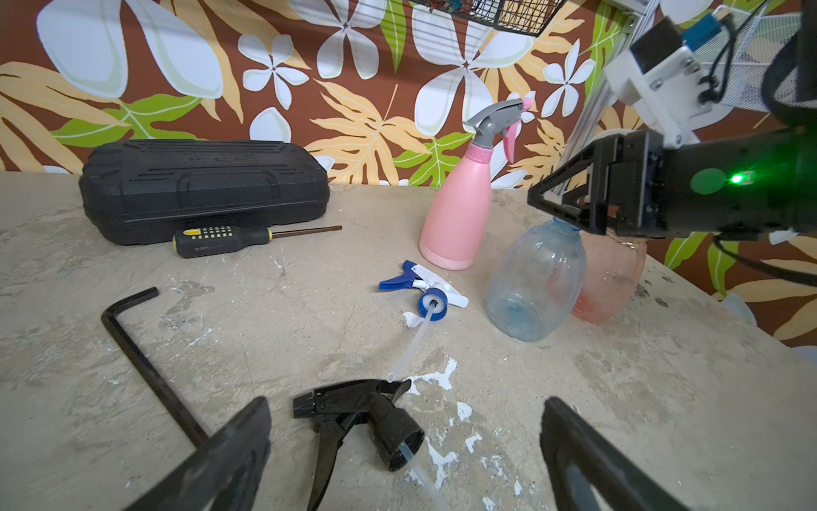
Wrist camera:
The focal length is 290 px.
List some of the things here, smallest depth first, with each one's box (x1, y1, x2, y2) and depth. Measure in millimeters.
- black spray nozzle: [293, 379, 425, 511]; 205 mm
- black plastic case: [79, 140, 329, 245]; 280 mm
- black screwdriver: [173, 225, 342, 258]; 297 mm
- blue and white spray nozzle: [378, 260, 468, 321]; 313 mm
- clear pink plastic bottle: [571, 231, 647, 323]; 333 mm
- pink spray bottle: [420, 98, 533, 270]; 369 mm

